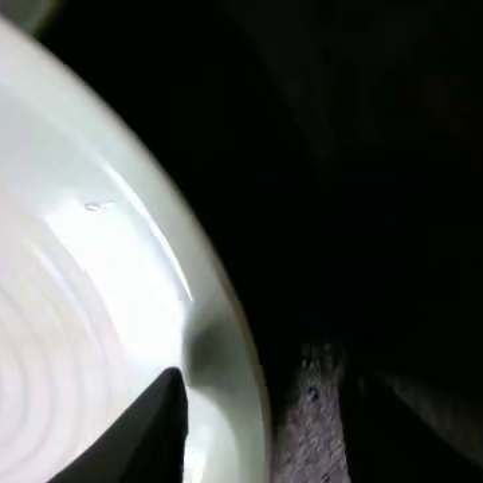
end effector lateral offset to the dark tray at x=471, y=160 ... 0.047 m to the right
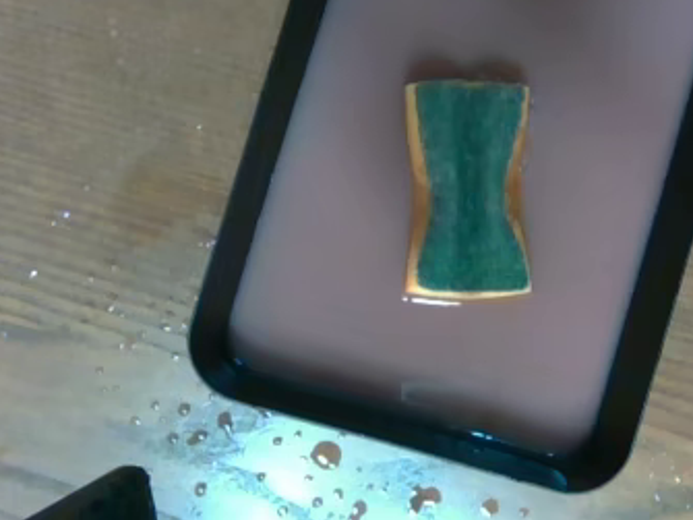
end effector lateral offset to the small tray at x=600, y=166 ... 0.075 m to the right
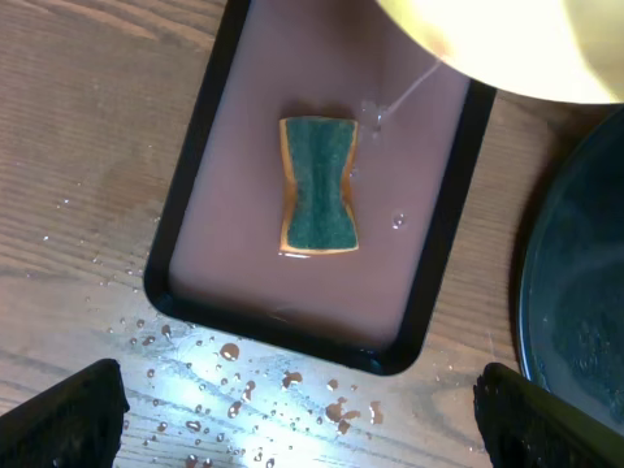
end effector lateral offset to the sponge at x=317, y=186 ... 0.011 m to the right
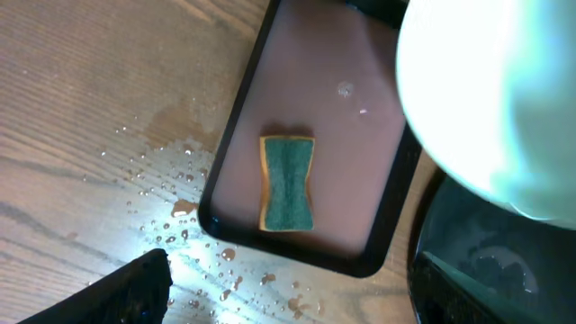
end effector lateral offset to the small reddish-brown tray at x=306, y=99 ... 0.017 m to the right
